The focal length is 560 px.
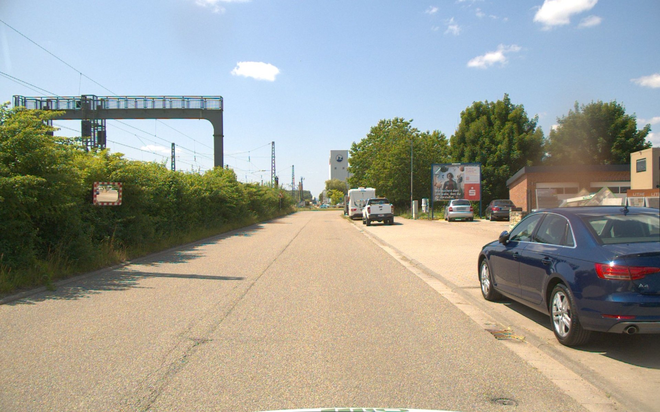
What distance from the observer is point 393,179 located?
5522cm

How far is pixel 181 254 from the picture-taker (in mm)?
16138

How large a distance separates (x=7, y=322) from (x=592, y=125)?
4460 cm

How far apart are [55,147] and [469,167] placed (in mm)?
36715

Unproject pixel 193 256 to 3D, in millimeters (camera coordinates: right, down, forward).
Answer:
(-3973, 1448, 15512)

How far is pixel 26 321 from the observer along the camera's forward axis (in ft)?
23.2

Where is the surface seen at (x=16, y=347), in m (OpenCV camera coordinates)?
(-3.31, 1.44, 5.77)

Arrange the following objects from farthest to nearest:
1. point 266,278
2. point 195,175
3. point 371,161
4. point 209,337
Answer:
point 371,161 → point 195,175 → point 266,278 → point 209,337

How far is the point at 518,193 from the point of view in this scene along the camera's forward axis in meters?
38.8

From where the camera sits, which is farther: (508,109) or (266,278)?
(508,109)

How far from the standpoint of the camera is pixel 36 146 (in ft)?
33.0

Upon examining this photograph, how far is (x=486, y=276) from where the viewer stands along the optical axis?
905 cm

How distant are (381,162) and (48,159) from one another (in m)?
46.9

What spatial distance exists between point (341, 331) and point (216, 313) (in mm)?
1991

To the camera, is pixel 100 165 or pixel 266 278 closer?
pixel 266 278

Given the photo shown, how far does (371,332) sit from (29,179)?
7.72 metres

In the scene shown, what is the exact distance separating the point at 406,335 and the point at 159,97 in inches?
1628

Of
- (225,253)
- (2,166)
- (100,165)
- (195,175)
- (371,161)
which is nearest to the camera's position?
(2,166)

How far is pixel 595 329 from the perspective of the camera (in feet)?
18.4

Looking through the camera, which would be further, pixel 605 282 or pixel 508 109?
pixel 508 109

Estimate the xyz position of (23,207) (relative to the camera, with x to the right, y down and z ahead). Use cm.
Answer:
(-583, 10, 1038)

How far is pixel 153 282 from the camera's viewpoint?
10.5m

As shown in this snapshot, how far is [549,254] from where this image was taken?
6.50m
